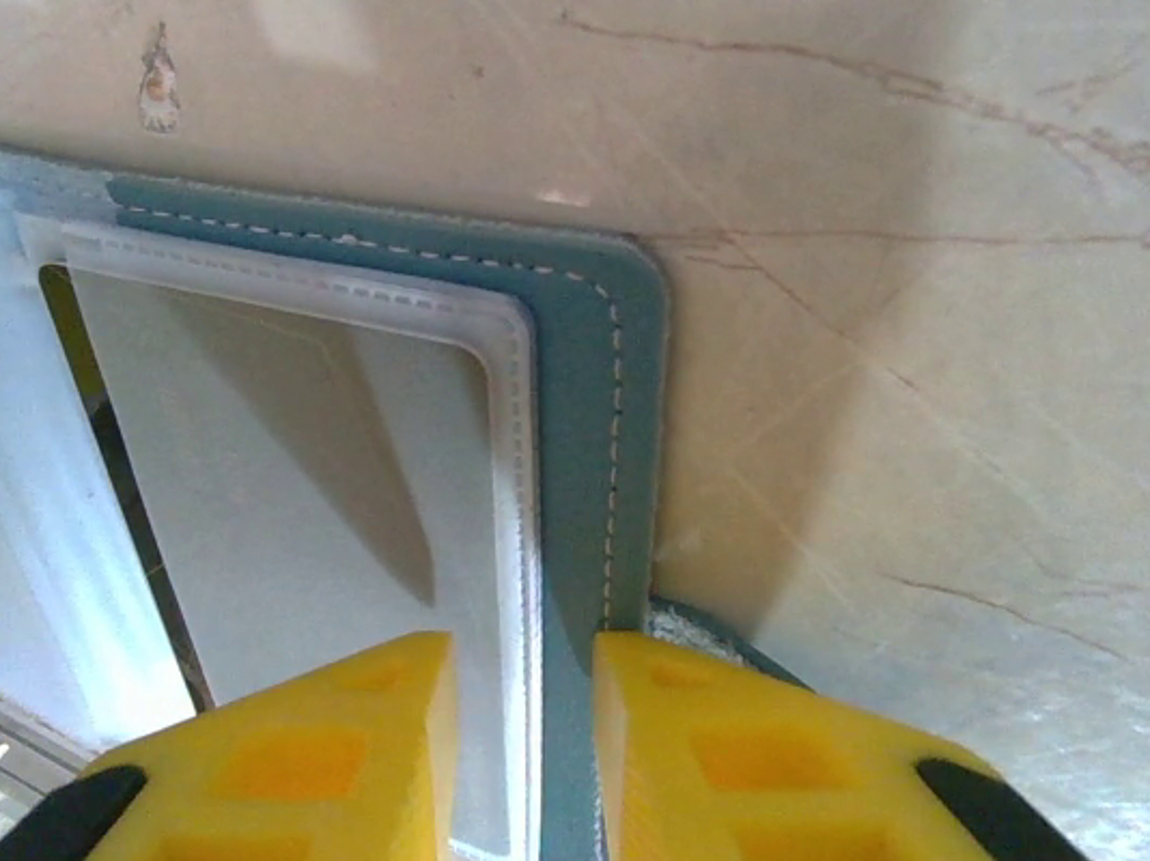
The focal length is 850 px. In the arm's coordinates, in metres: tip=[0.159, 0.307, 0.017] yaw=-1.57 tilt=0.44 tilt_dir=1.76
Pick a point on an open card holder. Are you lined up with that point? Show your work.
Open card holder: pixel (584, 377)
Where the gripper would land: (530, 664)
Gap right in the image ≈ 0.005 m
Gap up in the image ≈ 0.038 m
Image right, in the arm's axes = (cos(yaw), sin(yaw)) = (cos(-1.57), sin(-1.57)) = (0.001, -1.000)
Image up, in the arm's axes = (-sin(yaw), cos(yaw)) = (1.000, 0.001)
Move = gap right · image right + gap up · image up = 0.005 · (0.001, -1.000) + 0.038 · (1.000, 0.001) = (0.038, -0.005) m
Target = tip + move = (0.159, 0.307) + (0.038, -0.005) = (0.197, 0.302) m
Length of the move = √(0.038² + (-0.005)²) = 0.038 m
Lined up (within 0.02 m)? 0.038 ≥ 0.02, so no
